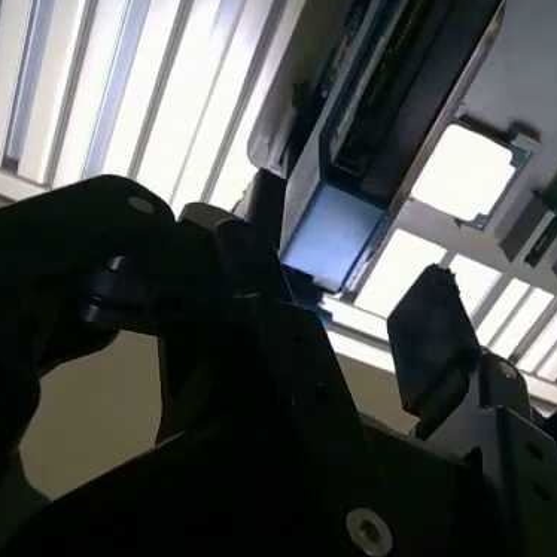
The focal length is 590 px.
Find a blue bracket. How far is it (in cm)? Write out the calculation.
Pixel: (335, 236)
Opposite edges: (301, 219), (361, 253)
Size in the image = √((361 - 301)² + (253 - 219)²) = 69 px
True size ≈ 1.9 cm
Depth = focal length × true size / size in the image = 590 × 1.9 / 69 = 16.2 cm
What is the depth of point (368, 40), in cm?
15.8
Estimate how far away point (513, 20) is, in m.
0.272
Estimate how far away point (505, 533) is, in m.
0.076
